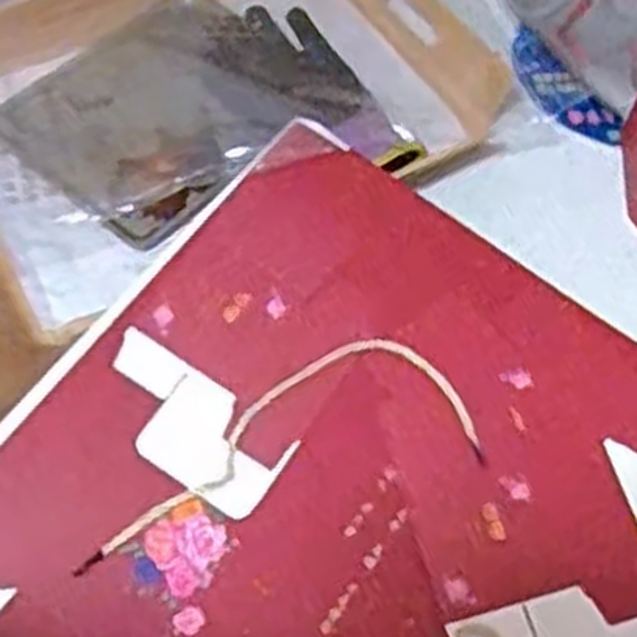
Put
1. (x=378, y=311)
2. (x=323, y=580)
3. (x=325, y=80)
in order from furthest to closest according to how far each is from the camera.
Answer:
(x=325, y=80) → (x=378, y=311) → (x=323, y=580)

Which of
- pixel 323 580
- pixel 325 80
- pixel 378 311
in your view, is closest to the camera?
pixel 323 580

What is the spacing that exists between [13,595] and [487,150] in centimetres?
46.1

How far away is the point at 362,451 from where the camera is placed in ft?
2.25

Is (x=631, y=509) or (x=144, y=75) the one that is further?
(x=144, y=75)

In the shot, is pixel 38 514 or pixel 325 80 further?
pixel 325 80

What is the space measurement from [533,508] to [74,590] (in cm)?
27.5

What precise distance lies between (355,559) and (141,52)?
0.46 meters

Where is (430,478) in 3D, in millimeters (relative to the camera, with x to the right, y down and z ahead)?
(69, 99, 679)

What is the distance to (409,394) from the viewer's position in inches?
27.62

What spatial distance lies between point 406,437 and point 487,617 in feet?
0.39

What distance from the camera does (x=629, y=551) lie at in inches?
25.79

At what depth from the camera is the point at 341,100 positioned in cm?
79.5

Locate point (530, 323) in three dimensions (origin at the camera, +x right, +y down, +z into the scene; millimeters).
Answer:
(145, 4, 740)

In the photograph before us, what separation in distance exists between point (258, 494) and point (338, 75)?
330 mm

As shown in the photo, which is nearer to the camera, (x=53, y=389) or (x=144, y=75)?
(x=53, y=389)

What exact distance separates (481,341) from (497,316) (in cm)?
2.5

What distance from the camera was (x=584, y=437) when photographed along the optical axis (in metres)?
0.69

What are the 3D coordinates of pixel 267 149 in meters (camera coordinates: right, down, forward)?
(-0.035, -0.117, 0.751)

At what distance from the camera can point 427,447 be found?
27.08 inches

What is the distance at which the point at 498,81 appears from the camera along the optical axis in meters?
0.84

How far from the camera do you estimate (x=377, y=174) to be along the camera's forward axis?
767 millimetres

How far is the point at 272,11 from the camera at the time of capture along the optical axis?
2.944 ft
